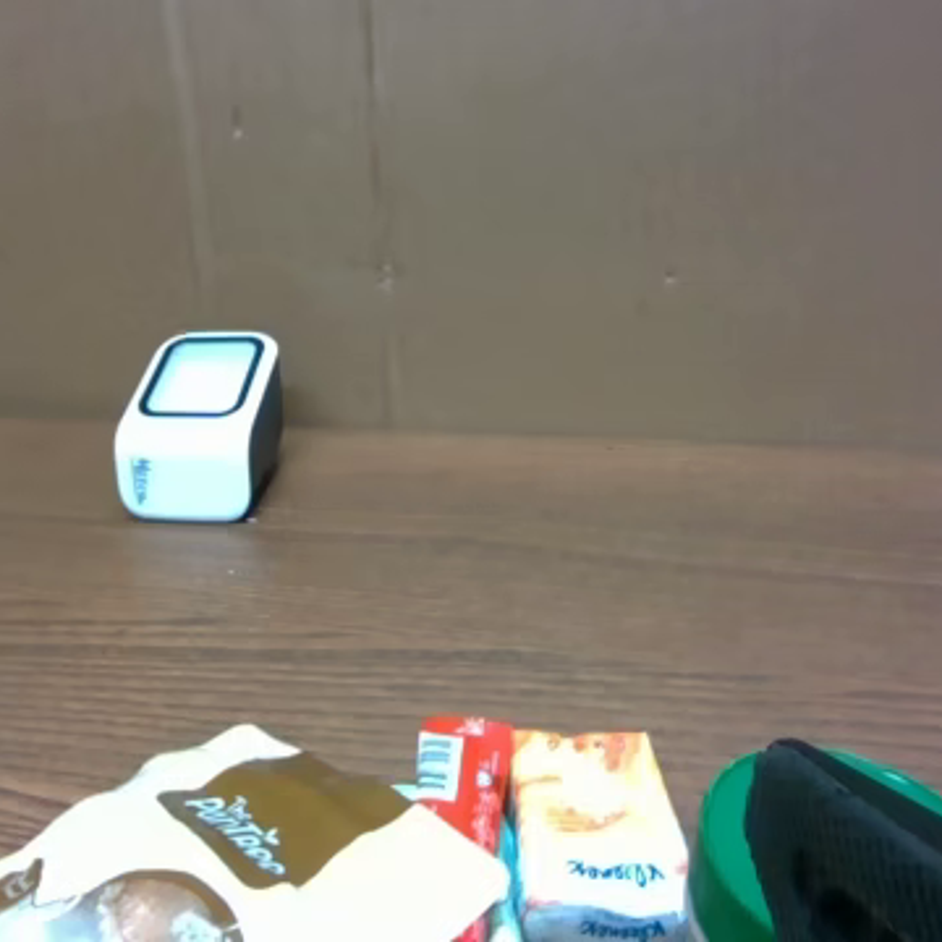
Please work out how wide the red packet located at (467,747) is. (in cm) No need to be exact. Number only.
3
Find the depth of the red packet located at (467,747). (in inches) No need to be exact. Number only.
12
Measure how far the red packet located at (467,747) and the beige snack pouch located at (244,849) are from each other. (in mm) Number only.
87
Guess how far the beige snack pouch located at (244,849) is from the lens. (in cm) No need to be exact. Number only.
27
